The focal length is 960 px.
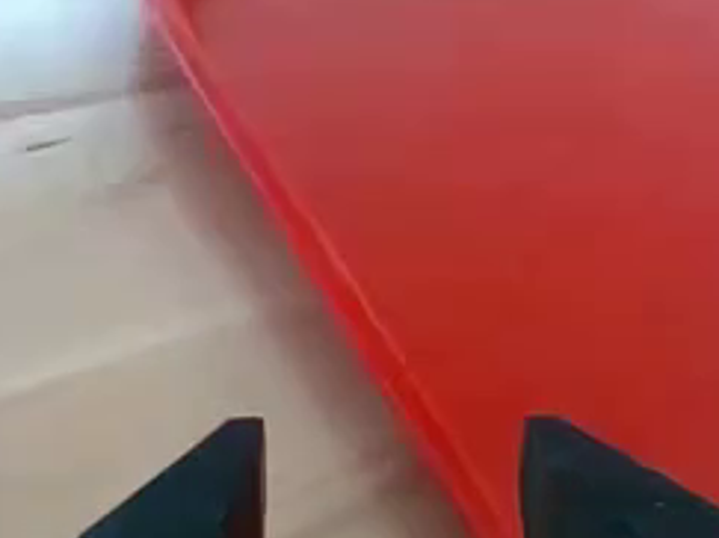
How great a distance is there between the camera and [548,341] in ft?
1.002

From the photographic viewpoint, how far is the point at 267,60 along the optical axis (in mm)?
335

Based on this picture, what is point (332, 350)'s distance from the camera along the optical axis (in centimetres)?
28.1

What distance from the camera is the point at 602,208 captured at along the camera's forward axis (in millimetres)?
345

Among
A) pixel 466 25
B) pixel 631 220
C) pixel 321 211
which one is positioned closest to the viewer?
pixel 321 211

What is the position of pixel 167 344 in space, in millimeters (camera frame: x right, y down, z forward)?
(-54, 21, 266)

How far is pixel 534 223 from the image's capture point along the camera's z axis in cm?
33.1

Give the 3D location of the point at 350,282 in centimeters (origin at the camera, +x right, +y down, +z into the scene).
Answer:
(-0.3, 0.4, 27.3)

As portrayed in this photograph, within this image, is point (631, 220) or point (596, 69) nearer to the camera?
point (631, 220)

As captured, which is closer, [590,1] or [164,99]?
[164,99]

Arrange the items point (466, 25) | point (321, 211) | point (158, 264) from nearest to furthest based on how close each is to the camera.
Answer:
1. point (158, 264)
2. point (321, 211)
3. point (466, 25)

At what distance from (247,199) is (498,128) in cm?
10.3

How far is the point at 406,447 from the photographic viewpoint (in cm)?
27.1

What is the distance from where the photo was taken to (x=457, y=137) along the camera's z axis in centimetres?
34.3

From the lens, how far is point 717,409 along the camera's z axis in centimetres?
31.1

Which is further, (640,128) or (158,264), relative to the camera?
(640,128)

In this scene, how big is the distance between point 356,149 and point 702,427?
0.143 m

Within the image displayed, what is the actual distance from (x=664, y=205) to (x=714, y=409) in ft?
0.268

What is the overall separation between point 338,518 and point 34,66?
0.173 metres

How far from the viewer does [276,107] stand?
0.325m

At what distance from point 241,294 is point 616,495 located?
0.678 ft

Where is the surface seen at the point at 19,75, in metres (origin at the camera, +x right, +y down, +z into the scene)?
(-0.109, -0.062, 0.302)

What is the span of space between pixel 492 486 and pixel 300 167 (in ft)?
0.388
